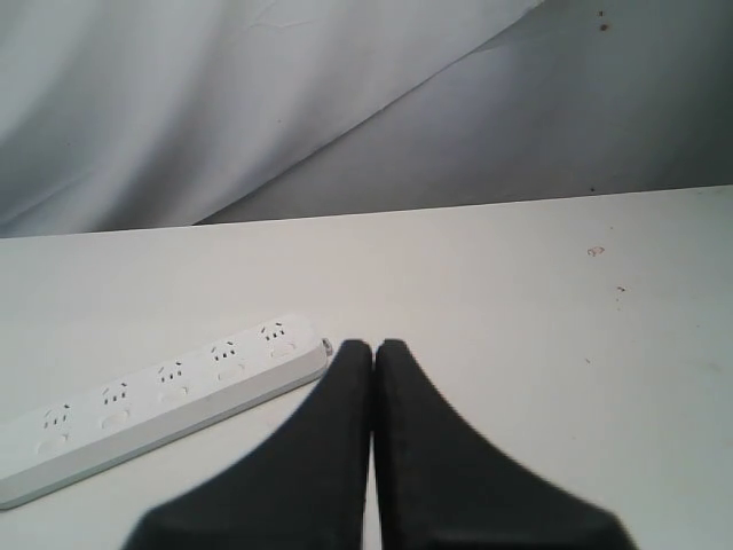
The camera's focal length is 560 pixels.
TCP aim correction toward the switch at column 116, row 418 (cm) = 18.1 left, 18.6 down
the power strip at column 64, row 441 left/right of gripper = left
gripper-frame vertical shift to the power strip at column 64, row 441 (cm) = 19.3 down
